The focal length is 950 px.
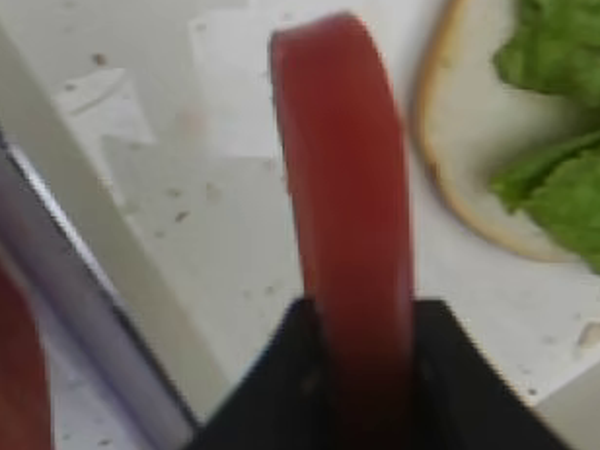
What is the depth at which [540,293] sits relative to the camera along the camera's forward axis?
0.915 feet

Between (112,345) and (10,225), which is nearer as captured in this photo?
(10,225)

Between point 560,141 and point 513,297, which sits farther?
point 513,297

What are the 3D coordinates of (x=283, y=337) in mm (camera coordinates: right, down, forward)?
(-2, 12, 106)

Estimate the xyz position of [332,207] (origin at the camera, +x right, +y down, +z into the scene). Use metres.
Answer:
(0.003, -0.002, 0.096)

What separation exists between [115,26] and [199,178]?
0.140ft

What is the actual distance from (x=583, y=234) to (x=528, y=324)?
0.131 ft

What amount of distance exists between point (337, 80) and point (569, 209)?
0.167m

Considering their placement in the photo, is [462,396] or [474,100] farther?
[474,100]

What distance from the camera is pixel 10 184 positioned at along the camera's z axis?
219 millimetres

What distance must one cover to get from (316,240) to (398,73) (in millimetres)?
149

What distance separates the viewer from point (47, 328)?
236 mm

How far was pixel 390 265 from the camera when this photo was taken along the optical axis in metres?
0.097

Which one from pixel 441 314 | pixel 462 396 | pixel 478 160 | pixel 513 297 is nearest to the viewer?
pixel 462 396

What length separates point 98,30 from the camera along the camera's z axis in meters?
0.218

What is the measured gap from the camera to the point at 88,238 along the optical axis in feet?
0.764

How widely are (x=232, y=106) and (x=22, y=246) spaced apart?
5.8 centimetres

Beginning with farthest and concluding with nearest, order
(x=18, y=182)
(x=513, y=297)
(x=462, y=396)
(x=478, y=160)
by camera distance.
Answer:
(x=513, y=297)
(x=478, y=160)
(x=18, y=182)
(x=462, y=396)

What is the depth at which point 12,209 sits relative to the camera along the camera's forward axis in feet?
0.719

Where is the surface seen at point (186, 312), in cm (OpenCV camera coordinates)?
(-2.9, 2.2, 25.0)

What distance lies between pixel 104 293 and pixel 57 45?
0.058 metres

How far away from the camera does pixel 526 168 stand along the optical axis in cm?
22.6

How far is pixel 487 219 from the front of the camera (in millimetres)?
248
